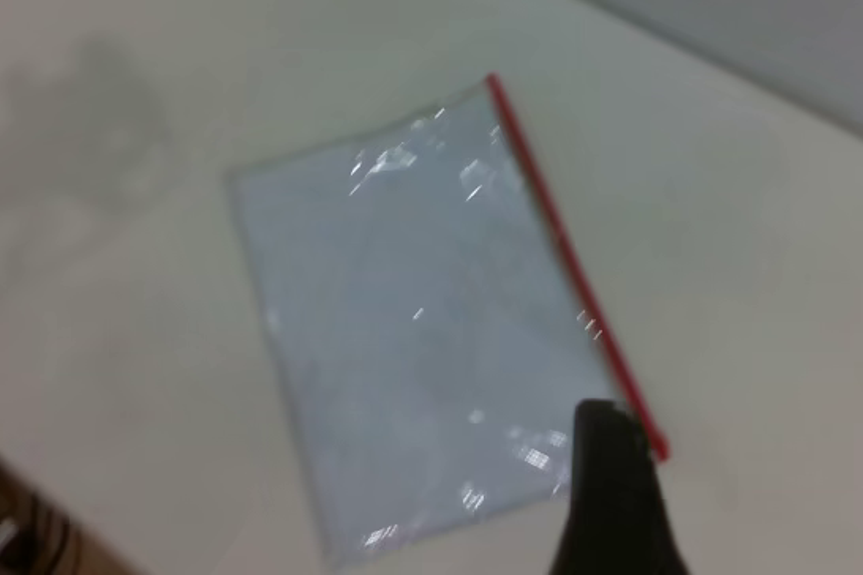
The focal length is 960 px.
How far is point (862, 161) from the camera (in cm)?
75.6
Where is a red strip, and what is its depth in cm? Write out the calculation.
Position in the image: (503, 105)
Edge pixels: (488, 78), (665, 460)
Size in pixels = √((665 − 488)² + (460 − 78)²) = 421 px
Physical size ≈ 33.6 cm
Distance = focal length × physical size ÷ size in pixels = 960 × 33.6 ÷ 421 = 76.6 cm
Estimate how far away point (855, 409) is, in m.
0.657
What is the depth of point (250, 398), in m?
0.674
